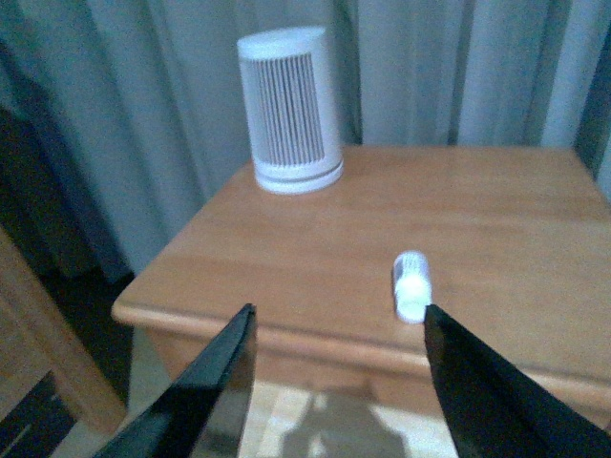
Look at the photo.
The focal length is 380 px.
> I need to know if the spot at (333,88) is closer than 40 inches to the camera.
Yep
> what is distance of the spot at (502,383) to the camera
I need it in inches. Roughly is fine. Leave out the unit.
3
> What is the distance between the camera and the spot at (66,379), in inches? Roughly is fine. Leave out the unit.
26
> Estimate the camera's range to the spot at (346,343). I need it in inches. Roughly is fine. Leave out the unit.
12
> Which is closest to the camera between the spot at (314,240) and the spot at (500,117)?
spot at (314,240)
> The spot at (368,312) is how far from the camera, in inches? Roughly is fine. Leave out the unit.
13
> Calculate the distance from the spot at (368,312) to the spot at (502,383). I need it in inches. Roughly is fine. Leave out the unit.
10
